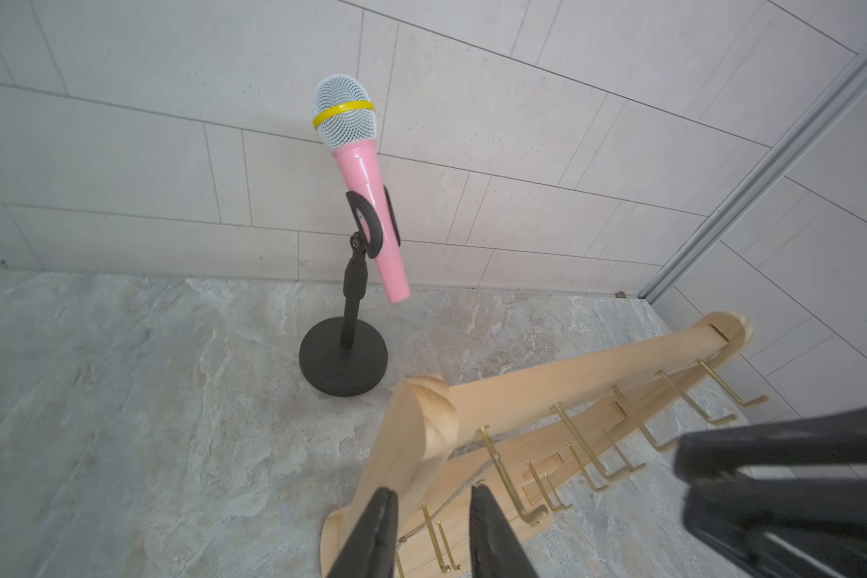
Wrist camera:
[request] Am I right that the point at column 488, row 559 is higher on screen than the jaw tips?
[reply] no
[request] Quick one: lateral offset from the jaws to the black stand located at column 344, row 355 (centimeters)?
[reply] left 11.3 cm
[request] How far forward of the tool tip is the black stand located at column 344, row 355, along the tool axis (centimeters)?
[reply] around 28.5 cm
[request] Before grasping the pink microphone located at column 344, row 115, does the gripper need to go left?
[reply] yes
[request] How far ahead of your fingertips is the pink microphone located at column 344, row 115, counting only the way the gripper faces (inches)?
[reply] around 8.8 in
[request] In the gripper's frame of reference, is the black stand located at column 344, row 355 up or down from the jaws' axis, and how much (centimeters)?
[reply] down 14.8 cm
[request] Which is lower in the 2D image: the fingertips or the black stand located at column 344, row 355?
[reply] the fingertips
